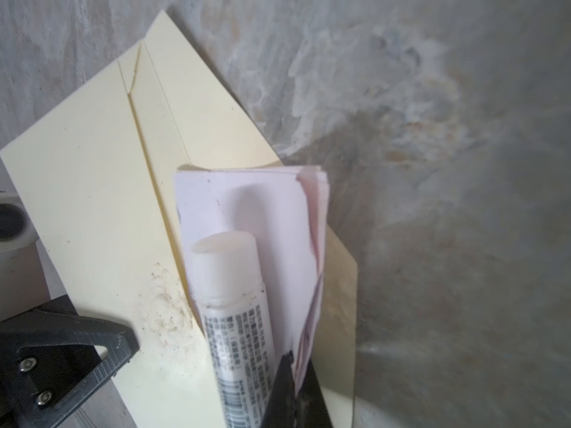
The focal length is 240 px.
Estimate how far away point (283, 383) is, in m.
0.074
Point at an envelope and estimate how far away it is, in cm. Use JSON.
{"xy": [153, 119], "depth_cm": 10.9}
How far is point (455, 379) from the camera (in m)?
0.067
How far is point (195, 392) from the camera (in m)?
0.134
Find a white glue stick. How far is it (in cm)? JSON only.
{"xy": [243, 311], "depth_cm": 7.8}
